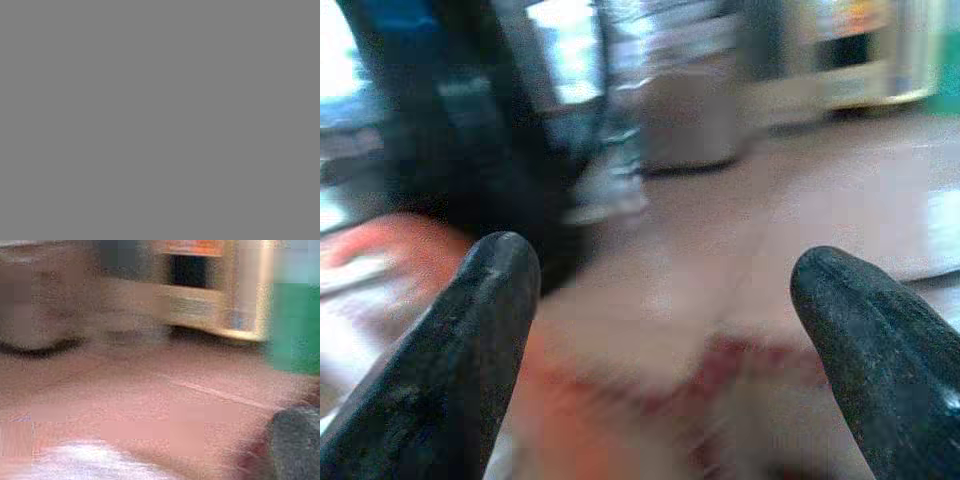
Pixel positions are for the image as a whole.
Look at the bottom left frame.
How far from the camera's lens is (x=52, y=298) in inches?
17.72

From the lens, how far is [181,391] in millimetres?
387

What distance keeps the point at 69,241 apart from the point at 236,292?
0.578 ft

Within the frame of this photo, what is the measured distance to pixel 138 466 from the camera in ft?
0.816

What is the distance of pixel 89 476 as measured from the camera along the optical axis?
239mm

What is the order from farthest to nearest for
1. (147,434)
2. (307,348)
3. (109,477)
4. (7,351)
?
(7,351), (307,348), (147,434), (109,477)

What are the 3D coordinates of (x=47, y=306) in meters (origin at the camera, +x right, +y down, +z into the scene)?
(-0.119, -0.056, 0.449)

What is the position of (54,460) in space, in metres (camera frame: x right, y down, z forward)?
(-0.064, 0.061, 0.253)

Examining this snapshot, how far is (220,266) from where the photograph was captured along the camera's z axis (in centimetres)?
45.0

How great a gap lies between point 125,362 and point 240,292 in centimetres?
13.2

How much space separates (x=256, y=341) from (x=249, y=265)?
0.258 feet

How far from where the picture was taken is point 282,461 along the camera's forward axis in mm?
98

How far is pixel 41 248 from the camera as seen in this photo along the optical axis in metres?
0.431

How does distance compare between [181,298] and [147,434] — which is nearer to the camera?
[147,434]

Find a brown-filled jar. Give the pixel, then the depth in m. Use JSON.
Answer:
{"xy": [30, 287], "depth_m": 0.436}

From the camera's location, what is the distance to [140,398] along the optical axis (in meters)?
0.375

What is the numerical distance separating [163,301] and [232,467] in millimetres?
246

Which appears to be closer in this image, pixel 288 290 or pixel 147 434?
pixel 147 434
